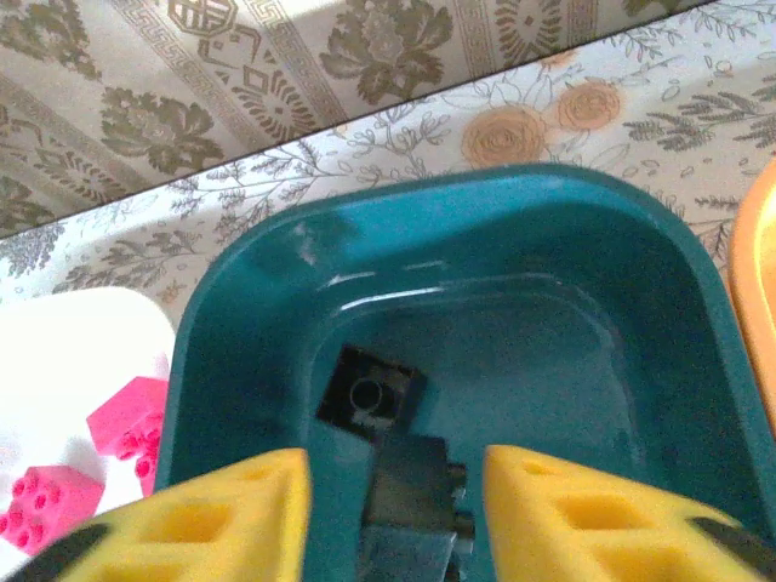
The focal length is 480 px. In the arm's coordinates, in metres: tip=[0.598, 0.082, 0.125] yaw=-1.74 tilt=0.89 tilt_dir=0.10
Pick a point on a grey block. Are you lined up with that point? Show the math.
Grey block: pixel (412, 492)
Where the gripper would land if lowered vertically: (400, 471)
Error right in the image ~ 0.002 m
Error up in the image ~ -0.004 m
Image right, in the arm's axes = (cos(yaw), sin(yaw)) = (cos(-1.74), sin(-1.74)) = (-0.168, -0.986)
Image up, in the arm's axes = (-sin(yaw), cos(yaw)) = (0.986, -0.168)
Move = error right * image right + error up * image up = 0.002 * (-0.168, -0.986) + (-0.004) * (0.986, -0.168) = (-0.004, -0.001) m
Goal = tip + move = (0.598, 0.082) + (-0.004, -0.001) = (0.594, 0.081) m
Length of the move = sqrt((-0.004)**2 + (-0.001)**2) = 0.004 m
Lined up (within 0.02 m)? 0.004 < 0.02, so yes
